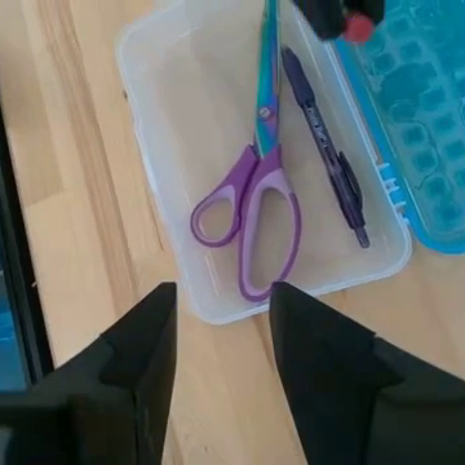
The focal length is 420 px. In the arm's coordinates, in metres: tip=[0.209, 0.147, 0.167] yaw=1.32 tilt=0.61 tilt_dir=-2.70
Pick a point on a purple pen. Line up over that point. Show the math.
Purple pen: pixel (326, 144)
Where the gripper would land: (313, 287)
Error right in the picture: about 0.012 m
Error up in the picture: about 0.089 m
Picture right, in the arm's axes = (cos(yaw), sin(yaw)) = (cos(1.32), sin(1.32)) = (0.248, 0.969)
Picture up, in the arm's axes = (-sin(yaw), cos(yaw)) = (-0.969, 0.248)
Move = error right * picture right + error up * picture up = 0.012 * (0.248, 0.969) + 0.089 * (-0.969, 0.248) = (-0.083, 0.034) m
Goal = tip + move = (0.209, 0.147) + (-0.083, 0.034) = (0.126, 0.181) m
Length of the move = sqrt((-0.083)^2 + 0.034^2) = 0.090 m
Lined up to begin with (within 0.02 m)? 0.090 >= 0.02, so no
